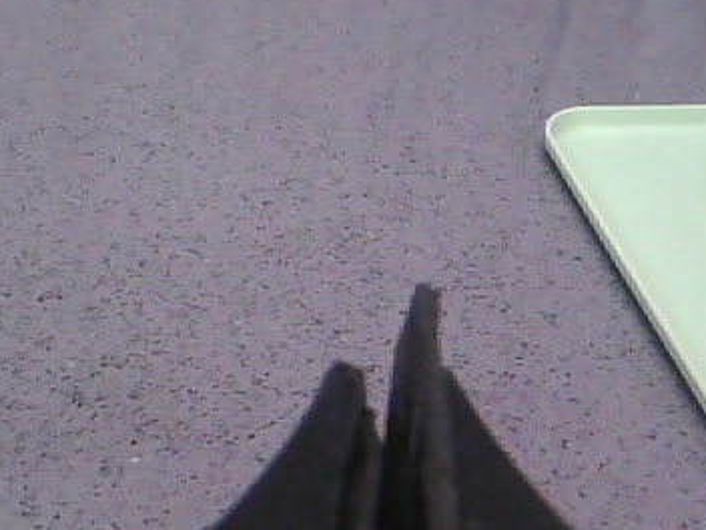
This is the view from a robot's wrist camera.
How far is pixel (488,376) located from pixel (71,392), in meters?

Taking depth into account, pixel (488,376) and pixel (71,392) are 0.159 m apart.

Camera distance of pixel (243,77), in meters?

Measured from the camera, pixel (243,77) is 0.588 m away.

Where along the depth axis is pixel (71,392), counting from the camera, in meters?

Pixel (71,392) appears at a camera distance of 0.375 m.

